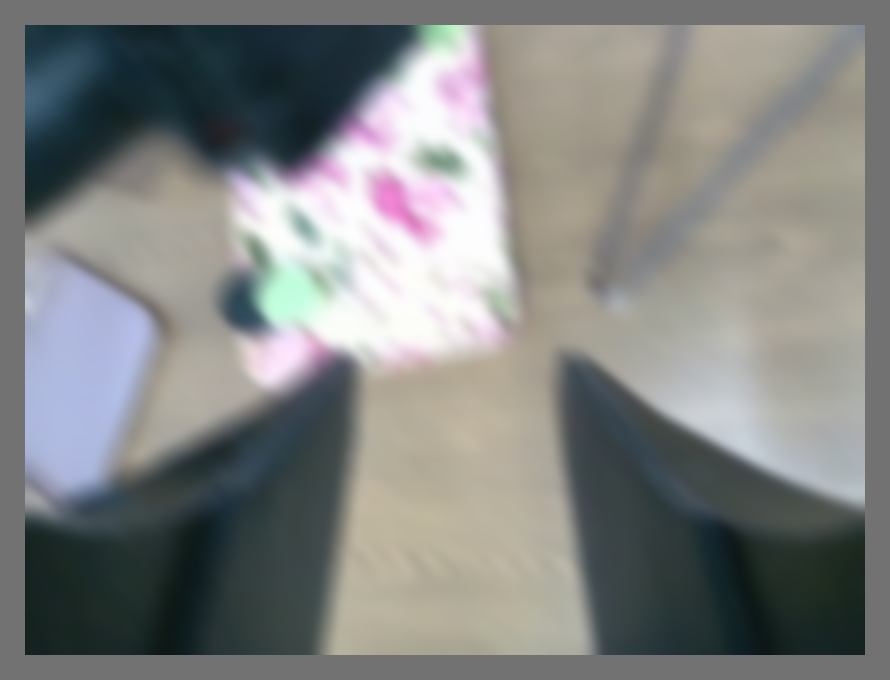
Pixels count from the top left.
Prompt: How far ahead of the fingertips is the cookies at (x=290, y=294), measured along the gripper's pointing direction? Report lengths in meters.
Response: 0.239 m

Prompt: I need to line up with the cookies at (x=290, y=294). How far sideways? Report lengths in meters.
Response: Left 0.116 m

